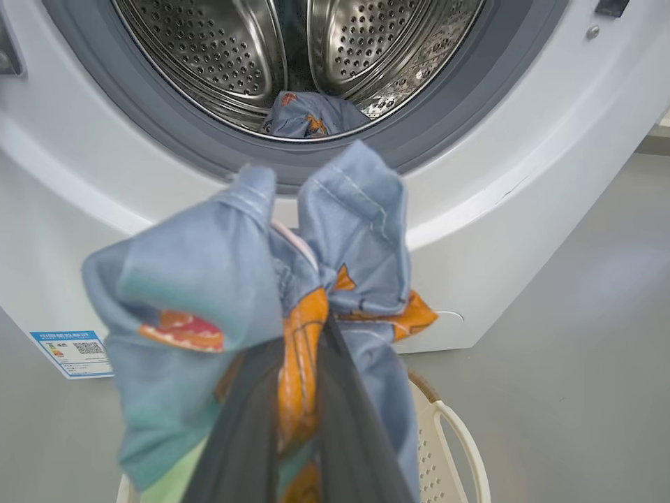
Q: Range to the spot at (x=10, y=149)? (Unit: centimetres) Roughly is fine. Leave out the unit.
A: 19
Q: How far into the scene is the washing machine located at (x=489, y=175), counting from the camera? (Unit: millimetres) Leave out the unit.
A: 313
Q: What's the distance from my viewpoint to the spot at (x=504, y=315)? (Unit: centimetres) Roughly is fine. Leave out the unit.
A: 60
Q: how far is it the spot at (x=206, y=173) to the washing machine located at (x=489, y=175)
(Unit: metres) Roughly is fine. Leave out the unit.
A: 0.24
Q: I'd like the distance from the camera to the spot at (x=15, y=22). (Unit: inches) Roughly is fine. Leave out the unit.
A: 6
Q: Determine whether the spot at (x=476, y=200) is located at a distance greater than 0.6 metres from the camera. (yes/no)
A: No
